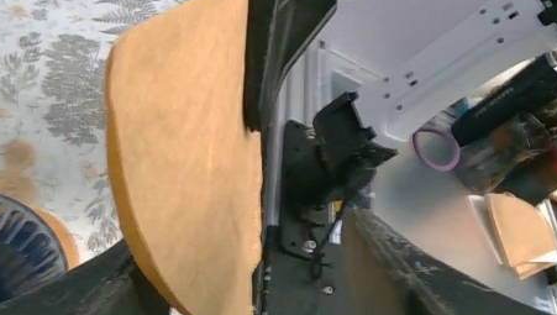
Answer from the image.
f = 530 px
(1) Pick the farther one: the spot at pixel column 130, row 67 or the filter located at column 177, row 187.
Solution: the filter located at column 177, row 187
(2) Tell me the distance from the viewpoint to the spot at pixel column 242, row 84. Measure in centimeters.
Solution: 15.0 cm
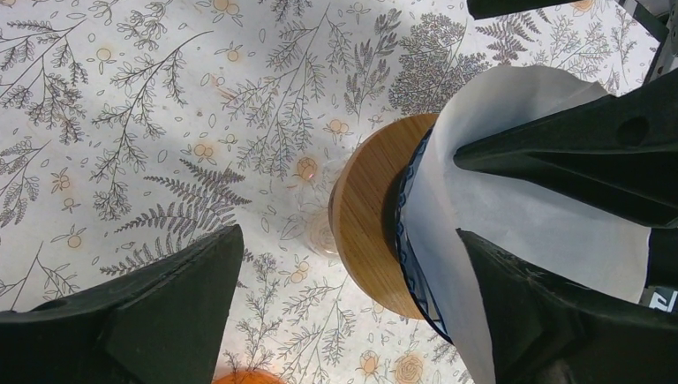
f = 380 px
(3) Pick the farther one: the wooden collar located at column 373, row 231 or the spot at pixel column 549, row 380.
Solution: the wooden collar located at column 373, row 231
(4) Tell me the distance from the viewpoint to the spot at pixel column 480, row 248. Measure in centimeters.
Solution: 11.7 cm
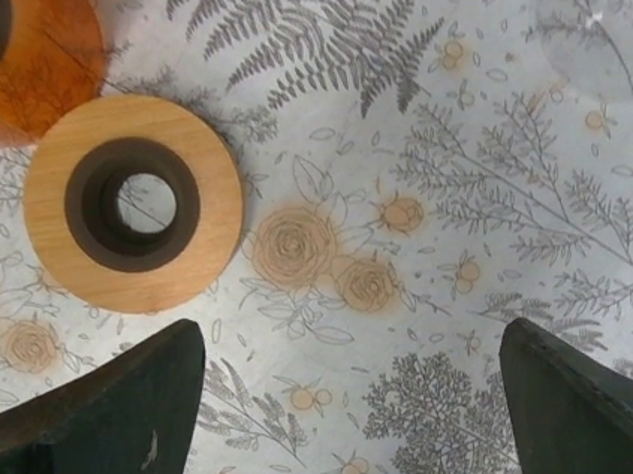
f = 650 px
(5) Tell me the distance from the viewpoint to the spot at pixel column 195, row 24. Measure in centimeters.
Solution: 31.8 cm
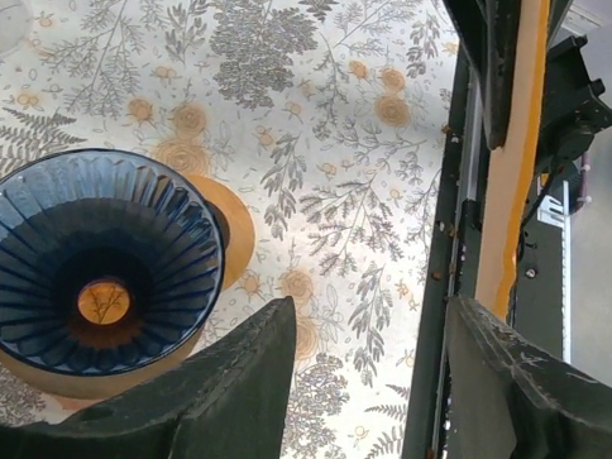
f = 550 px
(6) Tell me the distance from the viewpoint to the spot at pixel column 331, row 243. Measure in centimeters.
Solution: 48.1 cm
